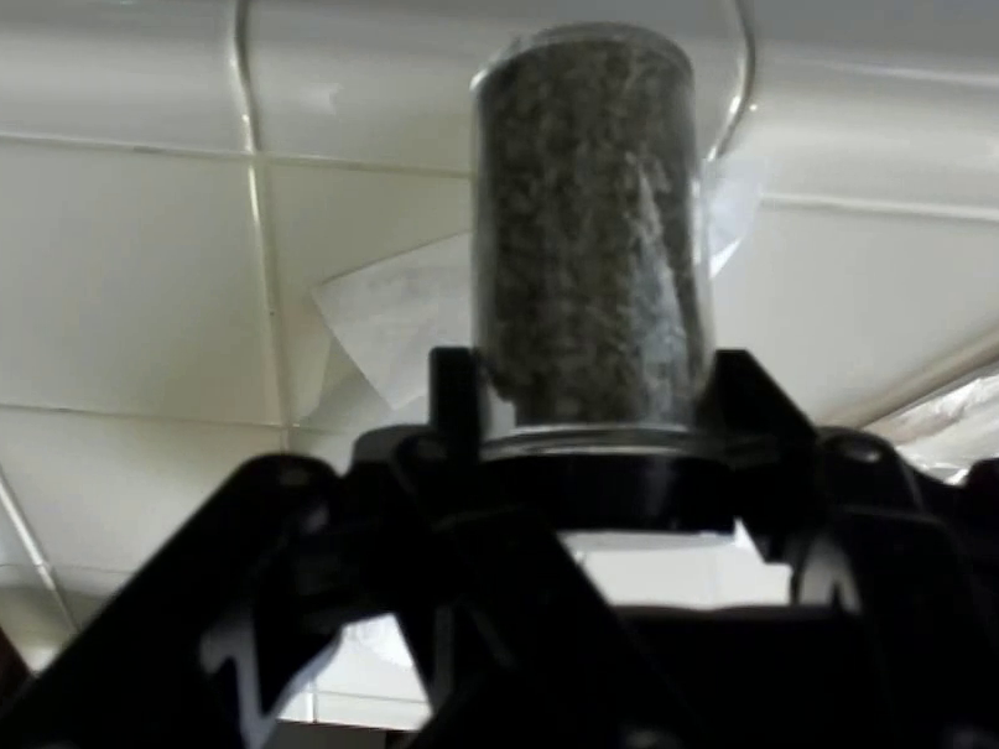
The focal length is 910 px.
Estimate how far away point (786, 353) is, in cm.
36.5
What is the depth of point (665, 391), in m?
0.131
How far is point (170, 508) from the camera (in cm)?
48.2
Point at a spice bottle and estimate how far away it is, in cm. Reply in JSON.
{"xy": [592, 233], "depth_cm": 13.9}
